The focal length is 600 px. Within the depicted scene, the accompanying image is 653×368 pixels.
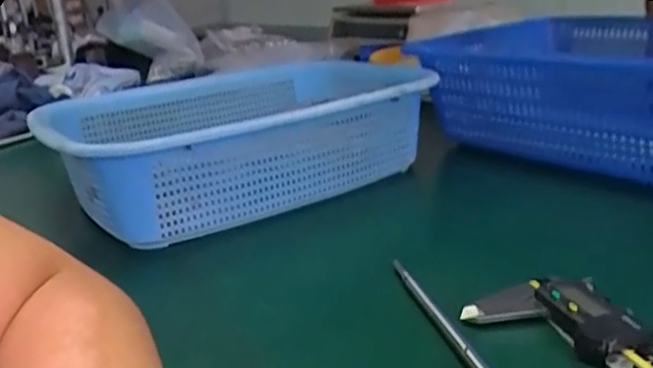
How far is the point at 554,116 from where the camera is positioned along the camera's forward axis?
525 millimetres

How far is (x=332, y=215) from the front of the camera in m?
0.51

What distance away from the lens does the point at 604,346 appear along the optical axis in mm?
281

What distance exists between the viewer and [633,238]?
51.4 centimetres

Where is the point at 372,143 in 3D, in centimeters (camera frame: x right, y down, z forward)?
(4.0, -3.4, 51.7)

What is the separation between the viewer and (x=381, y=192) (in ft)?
1.74

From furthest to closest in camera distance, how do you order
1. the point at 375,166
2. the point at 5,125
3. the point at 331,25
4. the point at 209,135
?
the point at 331,25 → the point at 5,125 → the point at 375,166 → the point at 209,135

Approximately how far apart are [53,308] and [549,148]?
0.41 m

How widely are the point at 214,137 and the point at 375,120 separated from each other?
15.0 centimetres

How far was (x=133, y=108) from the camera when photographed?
0.58 meters

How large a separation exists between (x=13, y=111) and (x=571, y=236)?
66.8 cm

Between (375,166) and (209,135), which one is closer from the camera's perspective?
(209,135)

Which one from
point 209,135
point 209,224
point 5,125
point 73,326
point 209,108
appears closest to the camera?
point 73,326

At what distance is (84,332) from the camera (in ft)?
0.77

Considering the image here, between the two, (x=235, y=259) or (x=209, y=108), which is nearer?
(x=235, y=259)

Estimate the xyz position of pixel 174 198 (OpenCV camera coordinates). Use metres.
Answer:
(-0.108, 0.011, 0.431)

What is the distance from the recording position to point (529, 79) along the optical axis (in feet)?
1.49

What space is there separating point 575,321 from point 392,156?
0.26m

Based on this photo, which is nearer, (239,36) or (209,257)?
(209,257)

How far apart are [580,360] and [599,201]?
0.794ft

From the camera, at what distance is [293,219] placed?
493 millimetres

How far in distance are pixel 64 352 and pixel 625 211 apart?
0.43 meters

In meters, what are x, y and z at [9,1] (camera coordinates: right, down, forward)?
(-0.570, -0.329, 1.089)
